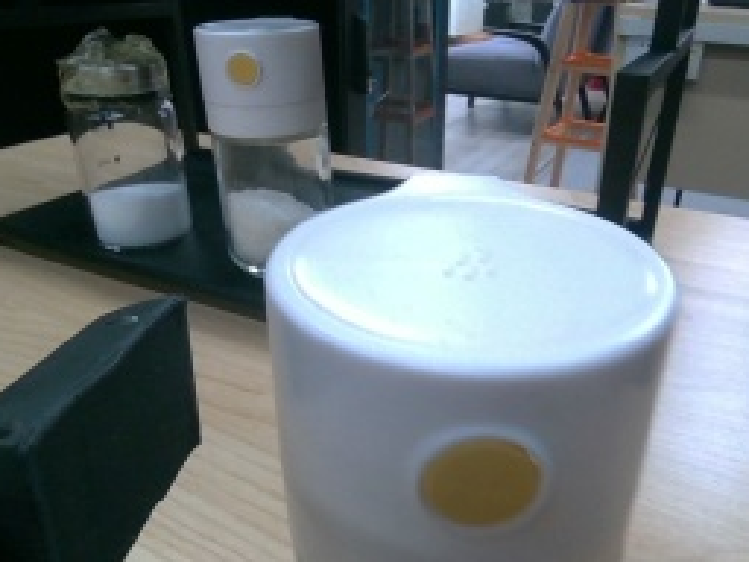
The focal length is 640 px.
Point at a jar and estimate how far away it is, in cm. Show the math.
Pixel: (112, 74)
Edge pixels: (103, 31), (148, 243)
Size in the image = sqrt((148 - 103)^2 + (243 - 31)^2) = 217 px
True size ≈ 12.0 cm
Depth = focal length * true size / size in the image = 640 * 12.0 / 217 = 35.4 cm
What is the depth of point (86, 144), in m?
0.352
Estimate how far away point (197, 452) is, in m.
0.242
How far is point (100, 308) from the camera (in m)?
0.339
